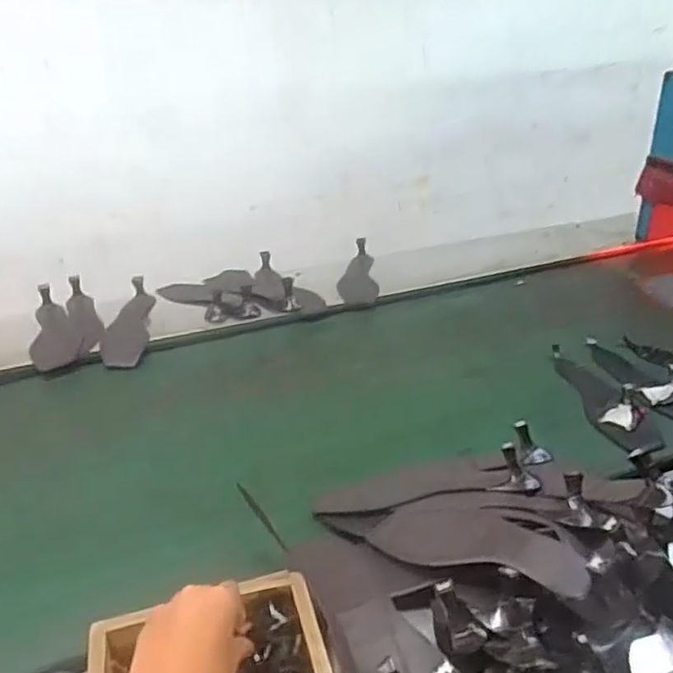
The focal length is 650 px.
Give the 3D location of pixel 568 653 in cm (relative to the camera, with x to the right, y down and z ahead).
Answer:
(19.1, 26.2, 53.8)

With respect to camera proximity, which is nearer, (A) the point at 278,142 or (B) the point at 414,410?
(B) the point at 414,410

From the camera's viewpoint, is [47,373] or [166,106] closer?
[47,373]

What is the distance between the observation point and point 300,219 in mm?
2072

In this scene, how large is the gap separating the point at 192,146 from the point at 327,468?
4.541ft

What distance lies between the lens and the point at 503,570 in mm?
574

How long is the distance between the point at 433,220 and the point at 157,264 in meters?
0.92

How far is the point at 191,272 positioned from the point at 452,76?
1042 millimetres

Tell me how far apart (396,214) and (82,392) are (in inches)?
55.22

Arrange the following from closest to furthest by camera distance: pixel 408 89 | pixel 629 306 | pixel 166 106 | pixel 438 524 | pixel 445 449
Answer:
pixel 438 524
pixel 445 449
pixel 629 306
pixel 166 106
pixel 408 89

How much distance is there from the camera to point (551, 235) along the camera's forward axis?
1.47 m

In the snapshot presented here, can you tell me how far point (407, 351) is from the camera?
1.06 m

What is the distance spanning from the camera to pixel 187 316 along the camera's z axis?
3.768ft

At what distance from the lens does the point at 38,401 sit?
3.234 ft

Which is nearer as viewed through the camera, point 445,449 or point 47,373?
point 445,449

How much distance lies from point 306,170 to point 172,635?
5.781 feet

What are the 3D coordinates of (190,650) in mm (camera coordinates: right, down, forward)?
(-95, 205, 427)

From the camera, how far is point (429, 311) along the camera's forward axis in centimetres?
118.4

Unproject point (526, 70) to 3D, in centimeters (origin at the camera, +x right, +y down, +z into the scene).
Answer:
(63.8, -89.8, 219.1)

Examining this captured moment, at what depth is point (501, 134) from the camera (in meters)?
2.23

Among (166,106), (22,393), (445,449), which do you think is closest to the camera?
(445,449)

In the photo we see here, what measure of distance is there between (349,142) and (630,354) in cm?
129.7

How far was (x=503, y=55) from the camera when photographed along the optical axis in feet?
7.02
